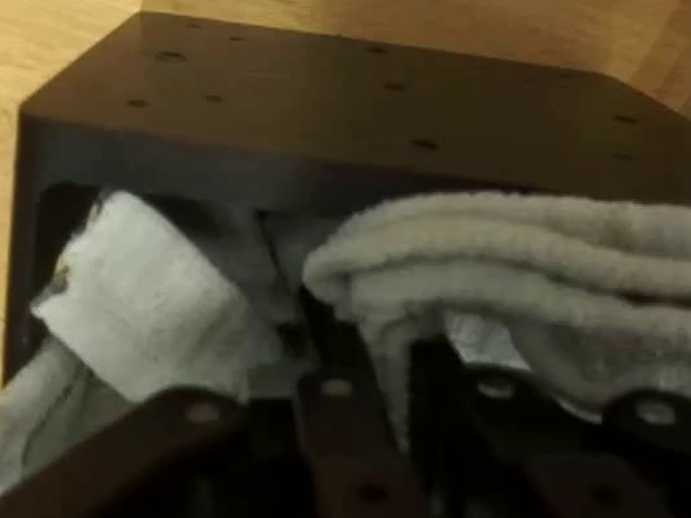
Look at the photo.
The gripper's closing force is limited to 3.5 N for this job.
Question: Where along the depth axis is the cloth at (642, 278), counting from the camera (centimetres)?
Answer: 13.7cm

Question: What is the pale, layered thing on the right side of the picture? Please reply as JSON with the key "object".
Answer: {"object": "folded cloth"}

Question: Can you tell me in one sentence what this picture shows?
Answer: A dark box with small holes in its surface sits on pale wood, with folded off-white cloth and a whitish piece of material at its open side and dark gripper parts in front.

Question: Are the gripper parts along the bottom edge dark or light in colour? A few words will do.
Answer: Mostly dark

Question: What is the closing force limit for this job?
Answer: The closing force is limited to 3.5 N.

